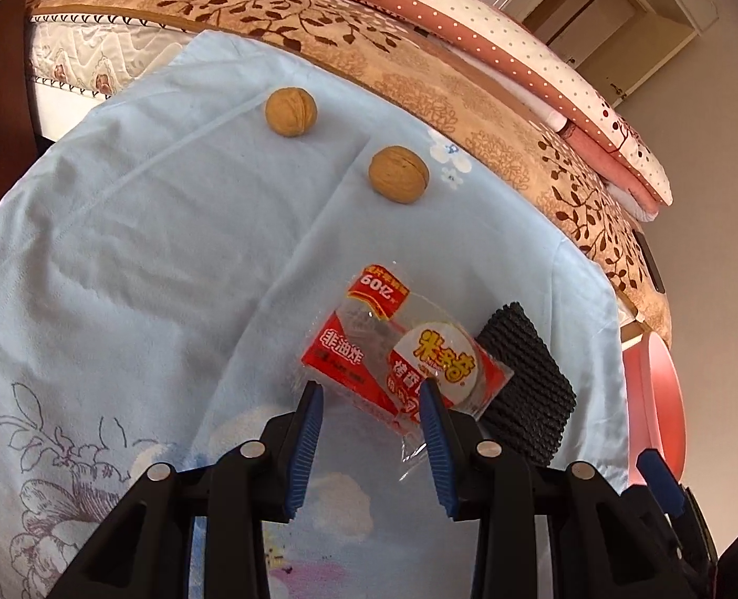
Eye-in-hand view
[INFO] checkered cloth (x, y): checkered cloth not found
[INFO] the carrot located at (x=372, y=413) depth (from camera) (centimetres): no carrot in view
